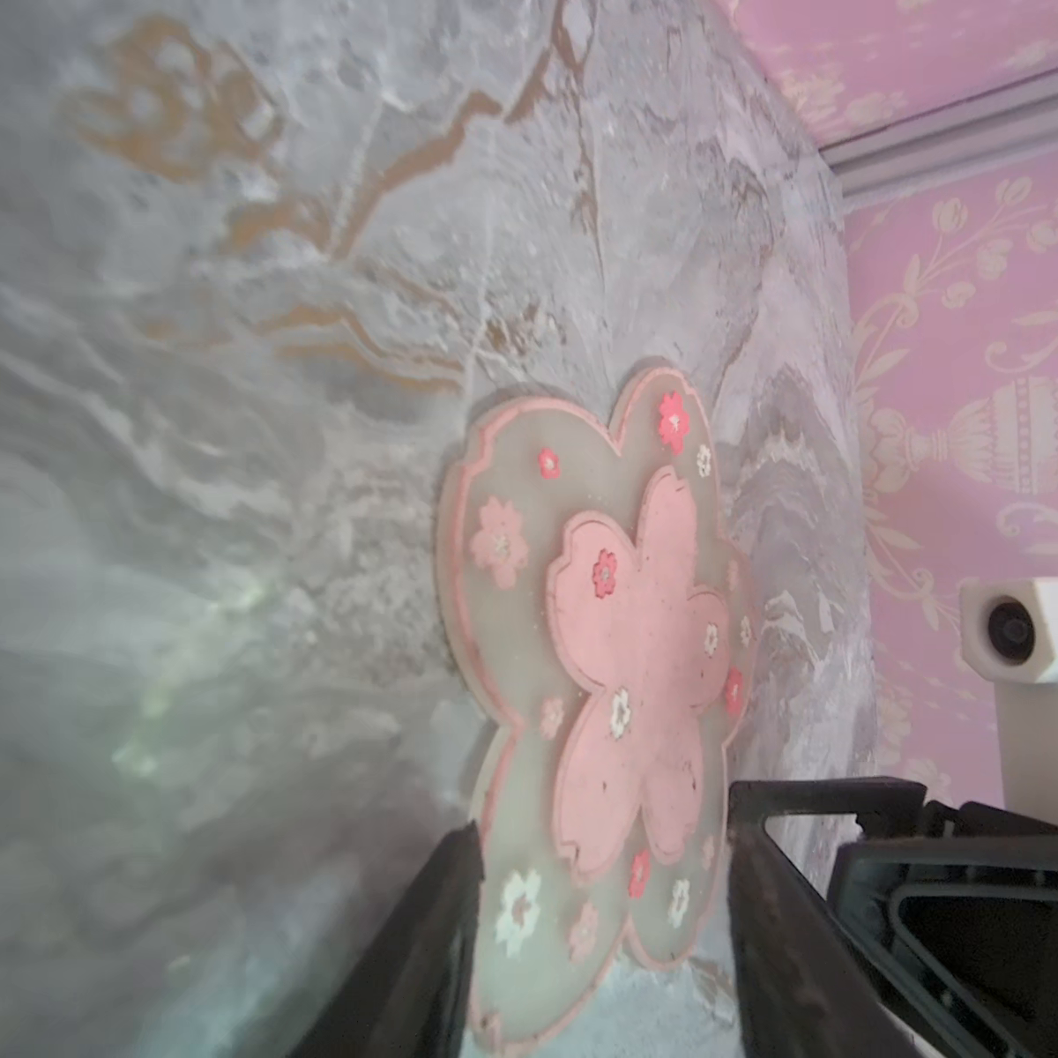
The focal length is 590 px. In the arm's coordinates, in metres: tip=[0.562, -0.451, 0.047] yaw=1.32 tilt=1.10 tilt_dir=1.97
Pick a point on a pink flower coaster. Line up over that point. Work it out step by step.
Pink flower coaster: at (618, 659)
Going straight down, the gripper lands at: (482, 827)
Error right in the picture ~ 0.046 m
Error up in the picture ~ 0.024 m
Picture right, in the arm's axes = (cos(yaw), sin(yaw)) = (cos(1.32), sin(1.32)) = (0.248, 0.969)
Picture up, in the arm's axes = (-sin(yaw), cos(yaw)) = (-0.969, 0.248)
Move = error right * picture right + error up * picture up = 0.046 * (0.248, 0.969) + 0.024 * (-0.969, 0.248) = (-0.012, 0.051) m
Goal = tip + move = (0.562, -0.451) + (-0.012, 0.051) = (0.550, -0.400) m
Length of the move = sqrt((-0.012)**2 + 0.051**2) = 0.052 m
Lined up before moving (within 0.02 m)? 0.052 >= 0.02, so no
